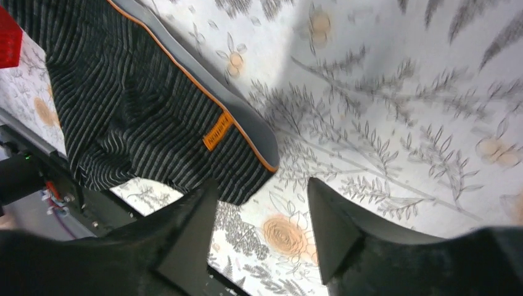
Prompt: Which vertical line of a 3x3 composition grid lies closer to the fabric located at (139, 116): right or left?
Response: left

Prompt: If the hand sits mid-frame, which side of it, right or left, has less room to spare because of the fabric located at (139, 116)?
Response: left

